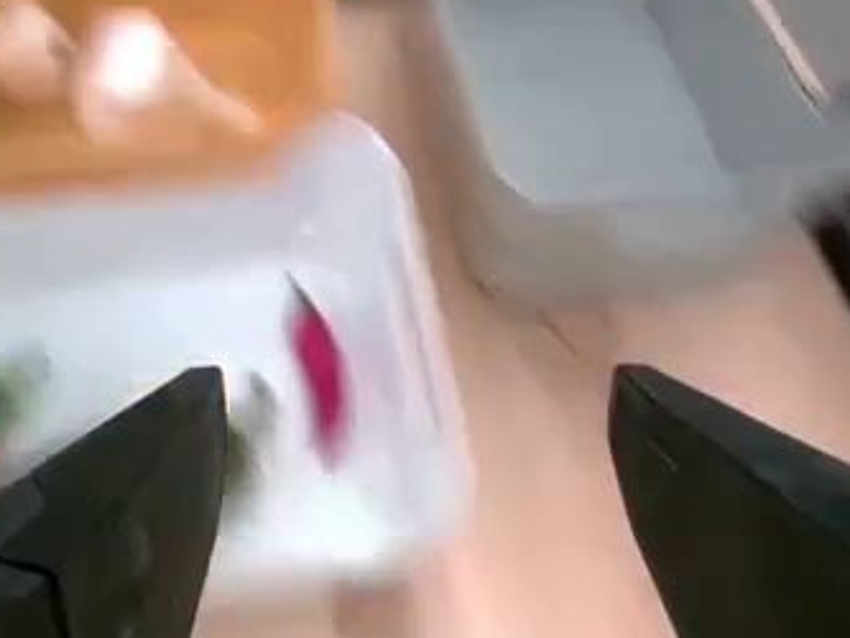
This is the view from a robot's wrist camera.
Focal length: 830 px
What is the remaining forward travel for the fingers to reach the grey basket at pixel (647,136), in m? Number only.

0.277

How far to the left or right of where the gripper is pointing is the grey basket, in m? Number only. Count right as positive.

0.127

